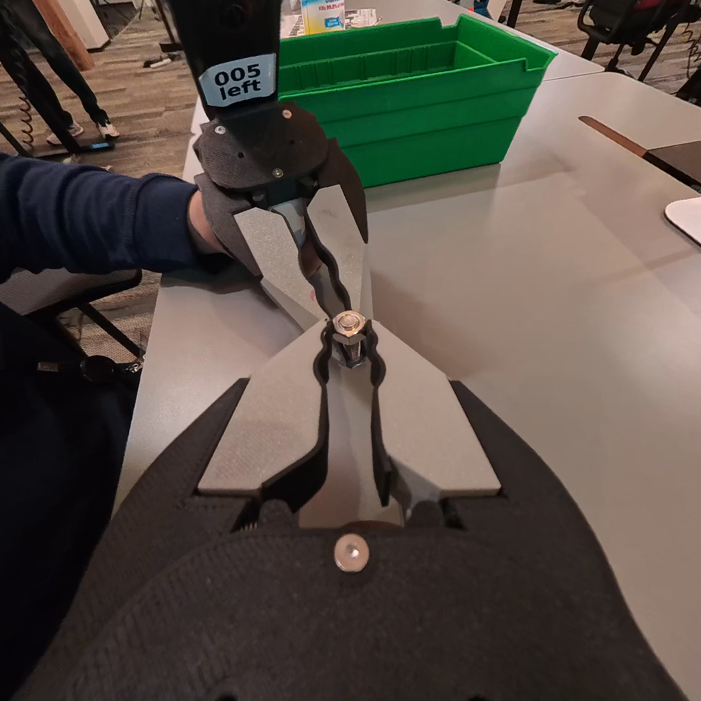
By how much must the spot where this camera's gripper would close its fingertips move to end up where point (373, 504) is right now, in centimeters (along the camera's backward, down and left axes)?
(-2.1, 10.6, -1.4)

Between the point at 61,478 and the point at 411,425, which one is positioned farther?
the point at 61,478

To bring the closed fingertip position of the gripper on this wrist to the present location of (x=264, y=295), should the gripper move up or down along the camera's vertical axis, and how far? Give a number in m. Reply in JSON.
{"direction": "up", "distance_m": 0.036}

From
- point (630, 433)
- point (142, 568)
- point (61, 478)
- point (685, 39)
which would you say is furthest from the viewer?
point (685, 39)

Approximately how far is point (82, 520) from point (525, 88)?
57.1 cm

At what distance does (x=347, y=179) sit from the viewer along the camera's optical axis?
177 millimetres

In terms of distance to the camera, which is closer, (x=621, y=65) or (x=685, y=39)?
(x=621, y=65)

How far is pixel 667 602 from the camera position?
0.144 meters

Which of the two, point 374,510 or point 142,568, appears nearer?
point 142,568

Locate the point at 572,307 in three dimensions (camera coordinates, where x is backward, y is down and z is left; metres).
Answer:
(-0.247, -0.036, -0.186)

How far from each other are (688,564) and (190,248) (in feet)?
1.319

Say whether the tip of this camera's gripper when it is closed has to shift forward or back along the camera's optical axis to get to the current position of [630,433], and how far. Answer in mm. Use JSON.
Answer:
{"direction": "forward", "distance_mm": 36}

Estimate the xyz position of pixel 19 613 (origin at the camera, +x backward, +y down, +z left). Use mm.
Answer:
(-195, 174, 219)

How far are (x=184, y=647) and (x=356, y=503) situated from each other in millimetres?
146

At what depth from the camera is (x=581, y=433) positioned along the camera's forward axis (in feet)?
0.623

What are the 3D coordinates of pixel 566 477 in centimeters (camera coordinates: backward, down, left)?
(-17.7, 7.6, -13.0)

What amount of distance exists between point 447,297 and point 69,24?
18.682 feet

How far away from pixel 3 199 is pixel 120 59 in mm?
5546

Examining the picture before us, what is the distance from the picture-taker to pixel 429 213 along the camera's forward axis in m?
0.329

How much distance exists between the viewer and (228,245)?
0.160 m

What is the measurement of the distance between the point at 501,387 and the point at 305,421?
0.178m

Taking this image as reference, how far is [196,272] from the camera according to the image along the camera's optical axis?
0.972 feet

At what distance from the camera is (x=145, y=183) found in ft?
0.855

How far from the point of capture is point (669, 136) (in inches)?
15.53

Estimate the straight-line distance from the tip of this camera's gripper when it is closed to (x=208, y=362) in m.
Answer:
0.142

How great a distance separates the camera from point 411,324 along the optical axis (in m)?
0.246

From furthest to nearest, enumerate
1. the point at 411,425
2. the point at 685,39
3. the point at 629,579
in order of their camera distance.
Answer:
the point at 685,39, the point at 629,579, the point at 411,425
